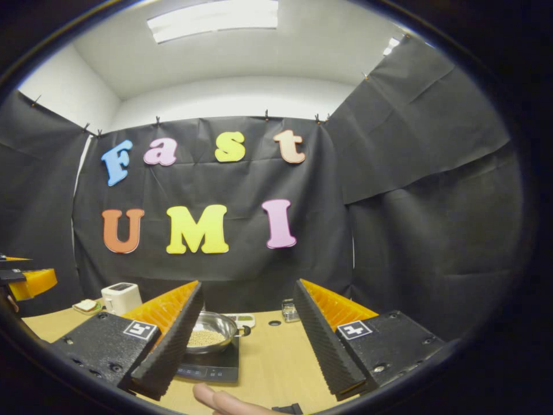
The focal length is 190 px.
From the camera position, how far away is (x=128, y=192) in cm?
89.7

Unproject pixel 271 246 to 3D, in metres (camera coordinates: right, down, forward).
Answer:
(-0.023, 0.251, 1.023)

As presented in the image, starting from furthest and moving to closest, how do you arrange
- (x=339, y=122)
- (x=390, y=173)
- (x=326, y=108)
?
(x=326, y=108)
(x=339, y=122)
(x=390, y=173)

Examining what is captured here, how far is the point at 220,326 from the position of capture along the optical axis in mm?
491

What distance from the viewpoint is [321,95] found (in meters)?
1.793

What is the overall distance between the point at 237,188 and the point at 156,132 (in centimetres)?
80.1

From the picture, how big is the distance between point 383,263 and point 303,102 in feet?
6.043

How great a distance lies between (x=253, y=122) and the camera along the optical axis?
124.9 centimetres

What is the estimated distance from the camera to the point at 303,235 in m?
1.072

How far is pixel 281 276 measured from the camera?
991mm

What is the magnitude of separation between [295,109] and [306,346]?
2.062m

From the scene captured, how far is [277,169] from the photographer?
1.158 meters

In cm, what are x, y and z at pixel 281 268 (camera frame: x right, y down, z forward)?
(3.6, 38.8, 100.4)

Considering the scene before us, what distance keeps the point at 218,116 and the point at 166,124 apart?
40.7cm

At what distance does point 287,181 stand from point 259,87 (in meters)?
1.491

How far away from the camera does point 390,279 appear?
0.713 m

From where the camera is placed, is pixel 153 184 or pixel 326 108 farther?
pixel 326 108

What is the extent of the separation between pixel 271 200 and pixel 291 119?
0.791m

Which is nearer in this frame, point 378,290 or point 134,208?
point 378,290

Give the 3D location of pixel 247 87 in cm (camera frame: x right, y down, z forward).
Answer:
(-25.9, -154.1, 167.3)

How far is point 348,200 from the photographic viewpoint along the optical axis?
42.96 inches

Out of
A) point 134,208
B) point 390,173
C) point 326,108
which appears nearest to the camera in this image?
point 390,173

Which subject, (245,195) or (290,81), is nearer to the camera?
(245,195)
